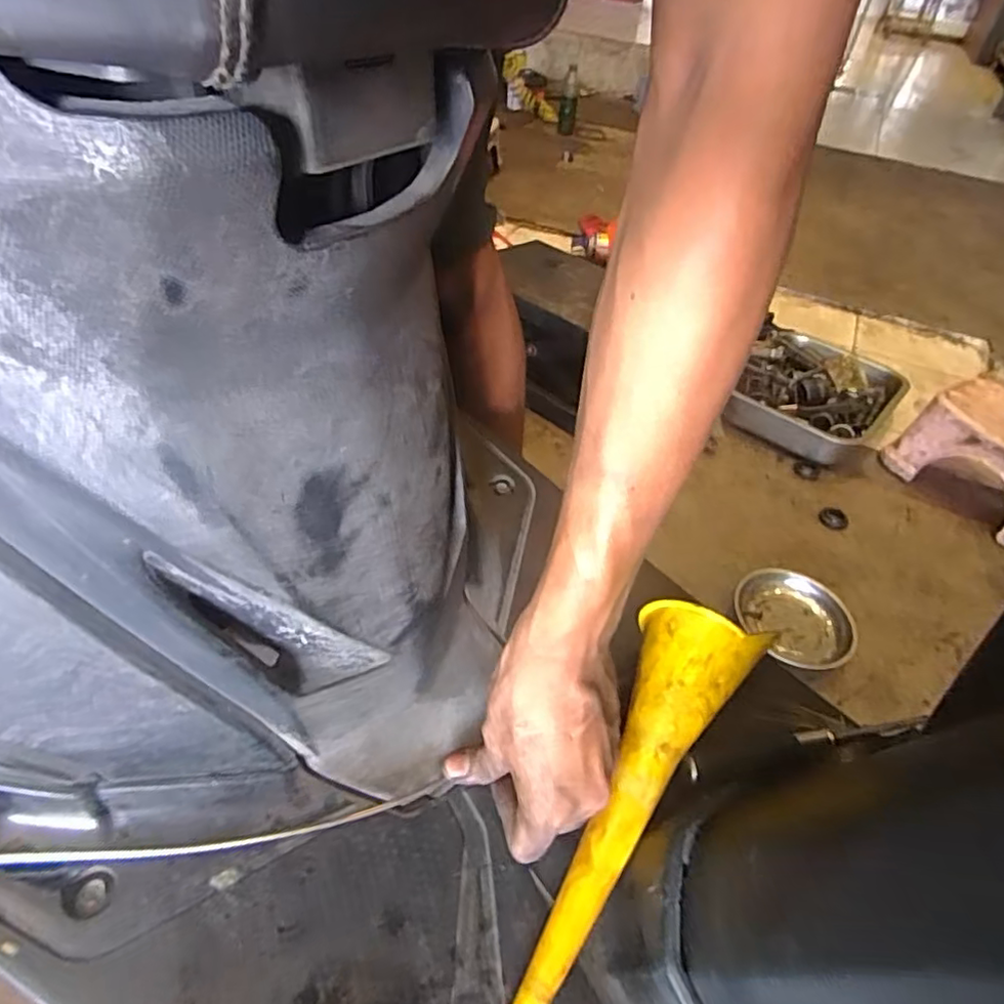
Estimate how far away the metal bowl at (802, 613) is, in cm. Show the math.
Opposite edges: (735, 619), (853, 619)
True size ≈ 14.5 cm
Size in pixels = 853 - 735 = 118 px
Focal length ≈ 630 px
Distance = focal length · true size / size in pixels = 630 · 14.5 / 118 = 77.4 cm
